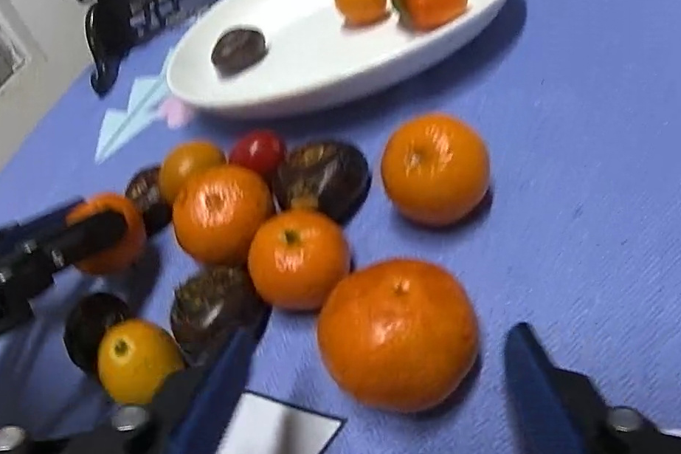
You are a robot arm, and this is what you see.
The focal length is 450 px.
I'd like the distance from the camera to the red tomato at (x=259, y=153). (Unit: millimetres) 204
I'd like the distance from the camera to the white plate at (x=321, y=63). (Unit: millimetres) 277
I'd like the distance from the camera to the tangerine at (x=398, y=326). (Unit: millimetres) 112
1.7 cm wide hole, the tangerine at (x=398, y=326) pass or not no
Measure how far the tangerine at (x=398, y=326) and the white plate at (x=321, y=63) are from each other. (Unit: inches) 8.2
